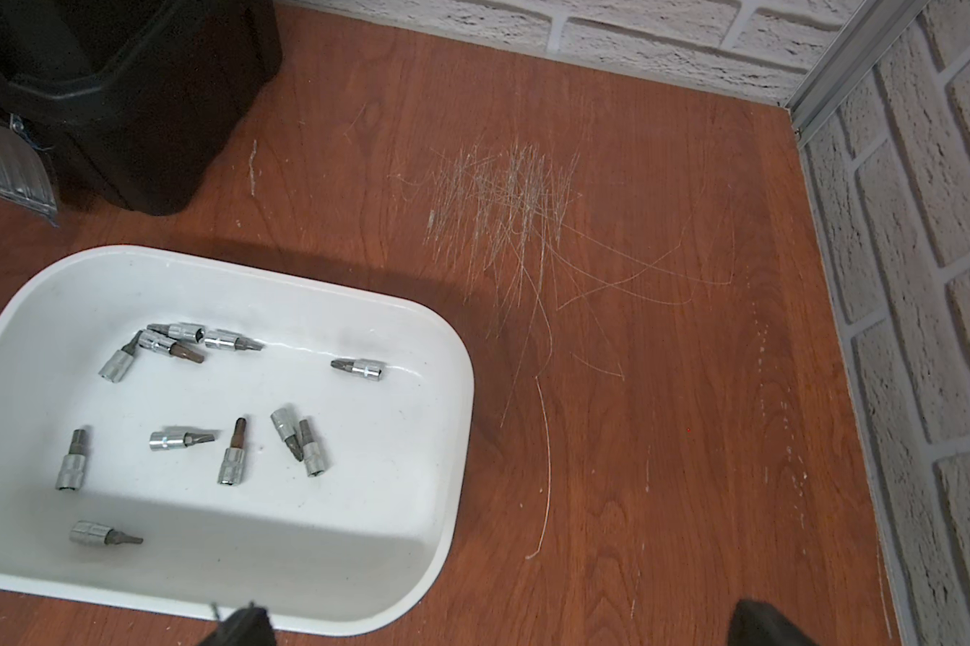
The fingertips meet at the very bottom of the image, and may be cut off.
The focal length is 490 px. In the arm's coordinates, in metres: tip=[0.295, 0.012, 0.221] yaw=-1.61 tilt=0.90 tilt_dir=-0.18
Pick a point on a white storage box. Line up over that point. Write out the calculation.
White storage box: at (328, 548)
Spot straight below the gripper: (446, 606)
Error right in the picture ≈ -0.070 m
Error up in the picture ≈ 0.028 m
Picture right, in the arm's axes = (cos(yaw), sin(yaw)) = (cos(-1.61), sin(-1.61)) = (-0.039, -0.999)
Picture up, in the arm's axes = (-sin(yaw), cos(yaw)) = (0.999, -0.039)
Move = error right × picture right + error up × picture up = -0.070 × (-0.039, -0.999) + 0.028 × (0.999, -0.039) = (0.031, 0.069) m
Goal = tip + move = (0.295, 0.012) + (0.031, 0.069) = (0.326, 0.081) m
Distance to move = √(0.031² + 0.069²) = 0.076 m
Lined up before the move (within 0.02 m)? 0.076 ≥ 0.02, so no
